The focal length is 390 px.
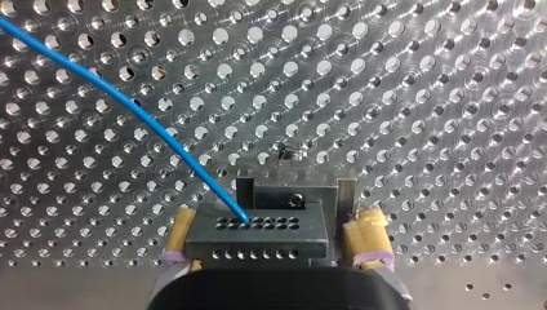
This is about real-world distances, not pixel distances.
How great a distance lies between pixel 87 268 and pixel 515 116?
0.33 metres

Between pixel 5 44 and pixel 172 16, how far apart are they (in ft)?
0.34

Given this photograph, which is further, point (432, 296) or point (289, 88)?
point (432, 296)

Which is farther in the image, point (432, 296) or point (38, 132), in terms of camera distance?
point (432, 296)

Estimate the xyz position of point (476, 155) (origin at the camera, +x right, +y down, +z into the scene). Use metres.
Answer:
(0.134, -0.007, 0.260)

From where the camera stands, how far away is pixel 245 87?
24.4 cm

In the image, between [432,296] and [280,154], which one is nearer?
[280,154]

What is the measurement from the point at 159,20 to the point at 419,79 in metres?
0.16

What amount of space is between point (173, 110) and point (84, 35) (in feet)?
0.22

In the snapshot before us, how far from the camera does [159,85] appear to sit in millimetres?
245

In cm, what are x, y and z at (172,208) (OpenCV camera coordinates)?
(-7.6, 3.2, 28.8)

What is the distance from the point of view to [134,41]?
23.3 centimetres

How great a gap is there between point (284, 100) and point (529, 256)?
0.745 ft

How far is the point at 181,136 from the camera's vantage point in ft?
0.85

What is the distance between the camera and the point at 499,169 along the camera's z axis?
0.868 ft

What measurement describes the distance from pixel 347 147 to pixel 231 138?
0.08m

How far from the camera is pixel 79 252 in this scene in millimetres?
308

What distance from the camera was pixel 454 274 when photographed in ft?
1.02

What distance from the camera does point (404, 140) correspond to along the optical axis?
0.26 metres

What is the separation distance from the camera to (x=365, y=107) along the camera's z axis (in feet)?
0.81

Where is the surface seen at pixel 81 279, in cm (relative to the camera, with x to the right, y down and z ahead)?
(-16.0, 9.4, 32.2)
